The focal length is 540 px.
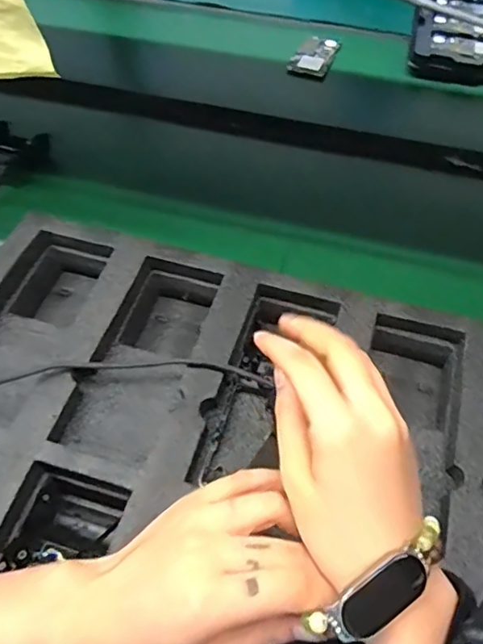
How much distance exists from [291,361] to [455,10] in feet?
3.184

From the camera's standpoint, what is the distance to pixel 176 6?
1004 millimetres

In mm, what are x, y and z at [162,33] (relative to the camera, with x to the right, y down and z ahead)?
(-161, -593, 1054)

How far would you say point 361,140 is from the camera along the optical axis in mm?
785

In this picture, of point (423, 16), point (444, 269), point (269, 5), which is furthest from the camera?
point (269, 5)

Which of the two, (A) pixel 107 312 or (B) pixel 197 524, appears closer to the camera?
(B) pixel 197 524

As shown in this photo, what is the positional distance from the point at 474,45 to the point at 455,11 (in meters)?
0.129

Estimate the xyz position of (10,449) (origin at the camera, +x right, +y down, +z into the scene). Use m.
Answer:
(-0.177, 0.096, 0.444)

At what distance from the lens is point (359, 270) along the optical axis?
62.3cm

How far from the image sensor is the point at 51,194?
71.7 centimetres

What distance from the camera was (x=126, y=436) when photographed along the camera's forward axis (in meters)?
0.463

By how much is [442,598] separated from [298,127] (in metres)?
0.684

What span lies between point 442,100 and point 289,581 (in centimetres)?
86.0

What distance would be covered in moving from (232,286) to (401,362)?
19.2 cm

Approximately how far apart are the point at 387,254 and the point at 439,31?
0.526 metres

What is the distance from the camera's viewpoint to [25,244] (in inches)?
21.72

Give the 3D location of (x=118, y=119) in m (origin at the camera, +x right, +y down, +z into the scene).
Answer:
(-0.189, -0.318, 0.822)

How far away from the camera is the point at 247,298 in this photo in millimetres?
502

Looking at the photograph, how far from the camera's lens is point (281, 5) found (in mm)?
1205

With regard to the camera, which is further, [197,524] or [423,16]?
[423,16]

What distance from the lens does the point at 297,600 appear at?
26.2 cm

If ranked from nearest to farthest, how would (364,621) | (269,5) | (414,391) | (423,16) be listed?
1. (364,621)
2. (414,391)
3. (423,16)
4. (269,5)

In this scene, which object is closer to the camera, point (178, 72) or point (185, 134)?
point (185, 134)
